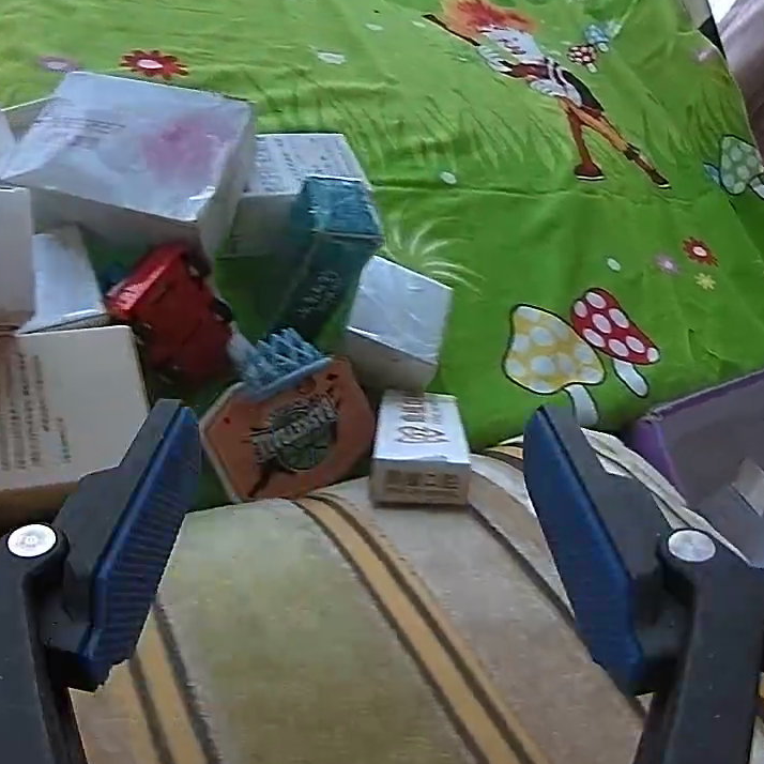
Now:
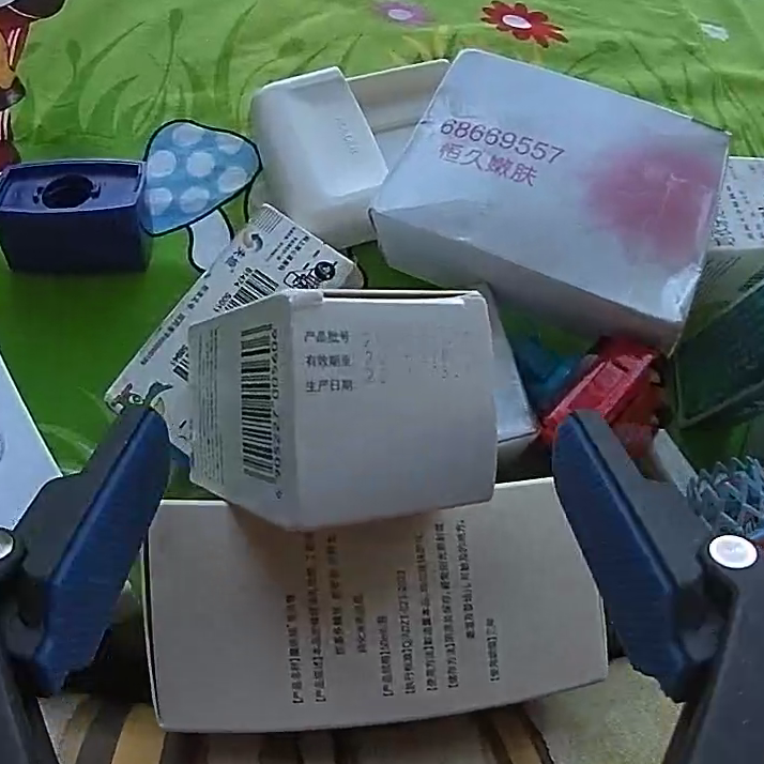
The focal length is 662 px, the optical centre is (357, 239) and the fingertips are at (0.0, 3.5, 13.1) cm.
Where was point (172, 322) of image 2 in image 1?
out of view
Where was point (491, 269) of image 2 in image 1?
[74, 210]
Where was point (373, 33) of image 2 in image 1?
[33, 80]
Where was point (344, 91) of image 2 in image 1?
out of view
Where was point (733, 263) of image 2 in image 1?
[281, 200]
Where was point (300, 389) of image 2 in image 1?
out of view
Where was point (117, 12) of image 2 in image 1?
out of view
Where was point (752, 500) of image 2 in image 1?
[283, 351]
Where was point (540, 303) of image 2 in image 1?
[113, 234]
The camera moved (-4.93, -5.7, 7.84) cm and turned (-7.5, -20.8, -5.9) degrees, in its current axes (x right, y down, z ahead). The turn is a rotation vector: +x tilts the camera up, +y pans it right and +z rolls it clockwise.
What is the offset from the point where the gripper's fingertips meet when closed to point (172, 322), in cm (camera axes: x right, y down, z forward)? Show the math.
Same point in image 1: out of view, so can't triangulate
Depth by eye ≈ 17.2 cm
Right of the camera ≈ -5.0 cm
Down from the camera ≈ 2.2 cm
Offset = (right, down, depth) − fingertips = (-5.0, 2.2, 17.2) − (0.0, 3.5, 13.1) = (-5.0, -1.3, 4.1) cm
Would the fingertips close on that exact spot? no
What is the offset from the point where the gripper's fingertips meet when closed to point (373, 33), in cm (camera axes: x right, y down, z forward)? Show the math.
Same point in image 1: (33, 80)
Lens distortion: too large to triangulate
Depth by eye ≈ 27.8 cm
Right of the camera ≈ 0.7 cm
Down from the camera ≈ -8.9 cm
Offset = (right, down, depth) − fingertips = (0.7, -8.9, 27.8) − (0.0, 3.5, 13.1) = (0.7, -12.4, 14.7) cm
Would the fingertips close on that exact spot? no
